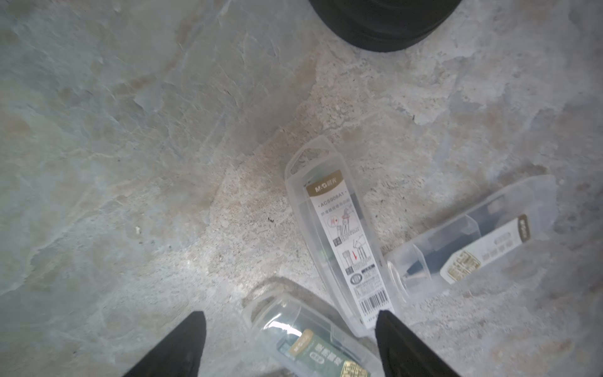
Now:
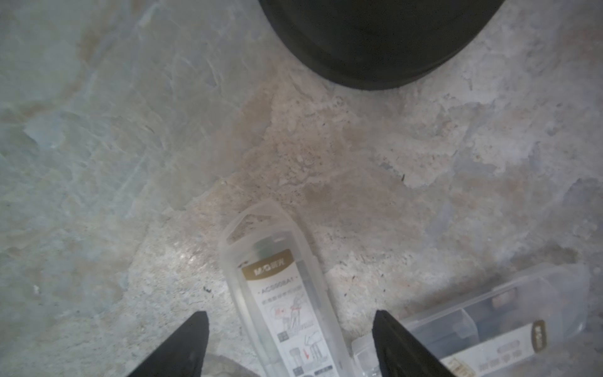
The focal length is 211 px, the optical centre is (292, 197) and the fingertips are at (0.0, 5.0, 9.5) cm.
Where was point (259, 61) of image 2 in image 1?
[306, 35]
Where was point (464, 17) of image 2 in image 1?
out of view
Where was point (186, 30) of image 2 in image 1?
[253, 16]
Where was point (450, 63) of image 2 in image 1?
[441, 28]
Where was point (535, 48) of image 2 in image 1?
[498, 13]
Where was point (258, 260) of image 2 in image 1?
[318, 180]
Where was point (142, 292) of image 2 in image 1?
[220, 226]
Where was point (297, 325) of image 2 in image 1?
[347, 231]
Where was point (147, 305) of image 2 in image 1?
[224, 237]
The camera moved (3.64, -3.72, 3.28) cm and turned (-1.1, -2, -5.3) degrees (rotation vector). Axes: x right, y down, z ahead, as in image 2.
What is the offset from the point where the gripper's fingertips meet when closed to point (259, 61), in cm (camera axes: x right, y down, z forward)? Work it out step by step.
Same point in image 1: (306, 35)
Lens distortion: small
With the camera's turn undone = (306, 35) rotated by (1.1, 2, 5.3) degrees = (329, 30)
Disparity in x = 329 - 259 = 70 px
Pixels from centre = 329 - 292 = 37 px
Depth = (focal length * move right - pixels from centre * move ahead) / disparity = (211 * 3.64 - 37 * 3.28) / 70 = (768.04 - 121.36) / 70 = 646.68 / 70 = 9.2 cm
Right of the camera ~ -1.4 cm
Down from the camera ~ -5.6 cm
Offset = (right, down, depth) - fingertips = (-1.4, -5.6, 9.2) - (0.0, 5.0, 9.5) = (-1.4, -10.6, -0.3) cm
Between the fingers? no
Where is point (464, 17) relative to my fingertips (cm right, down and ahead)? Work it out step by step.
Same point in image 1: out of view, so can't triangulate
Depth by eye ~ 8.4 cm
Right of the camera ~ 6.9 cm
Down from the camera ~ -6.8 cm
Offset = (right, down, depth) - fingertips = (6.9, -6.8, 8.4) - (0.0, 5.0, 9.5) = (6.9, -11.8, -1.1) cm
Between the fingers? no
